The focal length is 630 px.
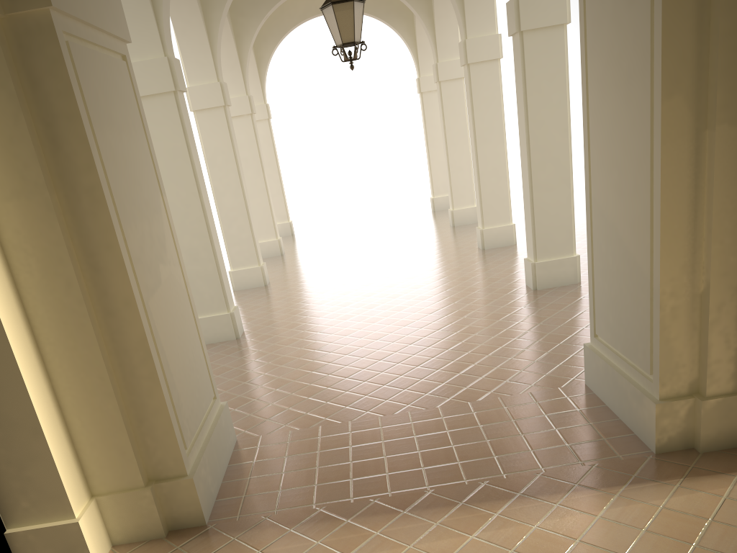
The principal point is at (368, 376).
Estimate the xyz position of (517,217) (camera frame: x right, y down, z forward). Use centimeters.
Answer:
(395, -423, 1667)

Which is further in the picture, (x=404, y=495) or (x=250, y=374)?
(x=250, y=374)

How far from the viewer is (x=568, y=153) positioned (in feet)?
29.6

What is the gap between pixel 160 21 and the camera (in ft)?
27.2

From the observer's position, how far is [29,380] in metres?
4.12

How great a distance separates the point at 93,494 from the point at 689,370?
178 inches

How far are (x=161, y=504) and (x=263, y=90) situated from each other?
17.3m

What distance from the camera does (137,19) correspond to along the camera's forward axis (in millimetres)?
8219

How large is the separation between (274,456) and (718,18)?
460 cm

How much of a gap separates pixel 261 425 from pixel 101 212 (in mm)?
2961

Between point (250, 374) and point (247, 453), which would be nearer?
point (247, 453)

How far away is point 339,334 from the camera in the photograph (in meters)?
9.16

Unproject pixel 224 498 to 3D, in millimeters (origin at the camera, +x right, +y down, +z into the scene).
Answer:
(-1192, 1009, 5233)

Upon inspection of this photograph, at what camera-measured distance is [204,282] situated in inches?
374

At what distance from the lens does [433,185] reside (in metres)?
20.2

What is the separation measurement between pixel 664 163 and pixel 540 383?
2709 millimetres

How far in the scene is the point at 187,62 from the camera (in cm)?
1184

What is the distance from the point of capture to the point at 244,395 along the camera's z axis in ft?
24.4

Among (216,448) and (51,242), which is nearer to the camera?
(51,242)

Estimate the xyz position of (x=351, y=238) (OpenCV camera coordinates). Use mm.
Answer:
(-477, -3898, 17759)

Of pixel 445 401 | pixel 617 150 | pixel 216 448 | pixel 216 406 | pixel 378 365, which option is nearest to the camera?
pixel 617 150

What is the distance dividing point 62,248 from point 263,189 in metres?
13.0

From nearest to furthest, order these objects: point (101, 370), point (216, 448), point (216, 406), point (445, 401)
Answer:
point (101, 370)
point (216, 448)
point (216, 406)
point (445, 401)
